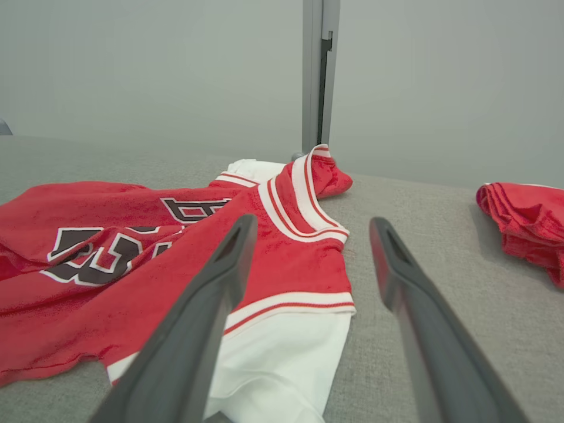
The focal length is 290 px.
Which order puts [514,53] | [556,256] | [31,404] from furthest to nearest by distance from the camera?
1. [514,53]
2. [556,256]
3. [31,404]

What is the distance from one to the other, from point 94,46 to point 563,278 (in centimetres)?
94.0

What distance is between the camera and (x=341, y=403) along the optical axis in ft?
0.54

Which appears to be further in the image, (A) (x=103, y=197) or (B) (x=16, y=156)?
(B) (x=16, y=156)

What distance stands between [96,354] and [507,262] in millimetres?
328

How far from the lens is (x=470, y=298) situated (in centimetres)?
21.4

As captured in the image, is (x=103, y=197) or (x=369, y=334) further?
(x=103, y=197)

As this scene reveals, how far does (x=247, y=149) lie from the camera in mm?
736

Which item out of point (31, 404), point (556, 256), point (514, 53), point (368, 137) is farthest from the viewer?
point (368, 137)

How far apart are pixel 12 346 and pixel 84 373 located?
0.164ft

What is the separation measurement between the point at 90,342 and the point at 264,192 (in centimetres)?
16.8

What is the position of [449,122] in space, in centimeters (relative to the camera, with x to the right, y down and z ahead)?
(34.1, -18.3, 54.9)

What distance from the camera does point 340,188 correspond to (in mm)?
323

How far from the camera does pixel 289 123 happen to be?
0.66 metres

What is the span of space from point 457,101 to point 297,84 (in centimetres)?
32.5

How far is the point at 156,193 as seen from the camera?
0.27 meters

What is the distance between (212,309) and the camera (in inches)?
2.86

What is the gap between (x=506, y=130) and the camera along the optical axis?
0.52 m

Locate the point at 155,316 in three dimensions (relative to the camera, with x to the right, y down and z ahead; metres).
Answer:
(-0.082, 0.069, 0.199)

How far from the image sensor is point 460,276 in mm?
231

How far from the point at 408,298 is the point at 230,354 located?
0.14 meters

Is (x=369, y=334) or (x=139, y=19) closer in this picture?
(x=369, y=334)

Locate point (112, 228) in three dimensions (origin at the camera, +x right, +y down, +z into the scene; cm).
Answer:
(-12.8, 1.3, 23.5)
